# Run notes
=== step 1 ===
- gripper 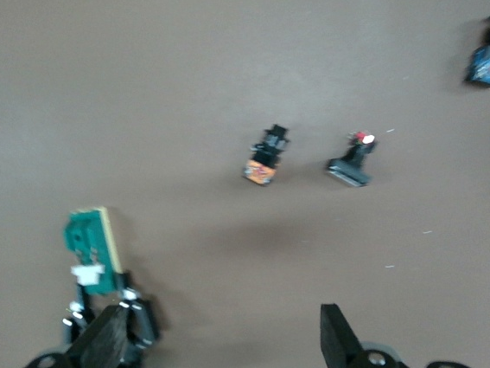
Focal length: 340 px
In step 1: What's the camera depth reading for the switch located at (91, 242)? That's 17.3 in.
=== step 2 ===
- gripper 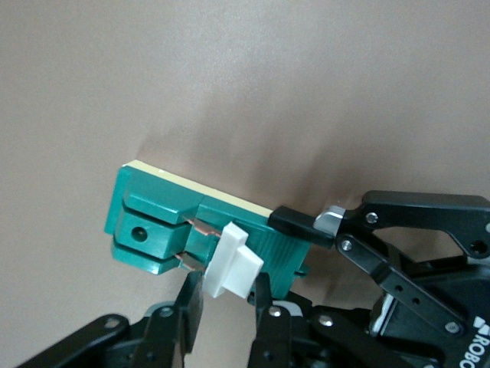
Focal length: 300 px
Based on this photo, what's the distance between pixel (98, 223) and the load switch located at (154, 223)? Approximately 3.1 in.
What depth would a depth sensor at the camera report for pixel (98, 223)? 8.0 in, roughly.
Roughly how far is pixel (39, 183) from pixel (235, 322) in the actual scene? They're about 6.6 in apart.
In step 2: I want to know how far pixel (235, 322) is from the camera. 8.5 in, roughly.
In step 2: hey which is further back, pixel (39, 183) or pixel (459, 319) Pixel (39, 183) is further.
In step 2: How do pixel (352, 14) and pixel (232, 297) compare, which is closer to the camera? The nearer one is pixel (352, 14).
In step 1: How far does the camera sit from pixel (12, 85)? Around 18.3 in.
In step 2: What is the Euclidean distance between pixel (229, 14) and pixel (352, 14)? About 2.7 in, straight-line.
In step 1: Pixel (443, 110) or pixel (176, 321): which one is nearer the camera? It looks like pixel (443, 110) is nearer.
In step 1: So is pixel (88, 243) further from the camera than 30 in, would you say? No
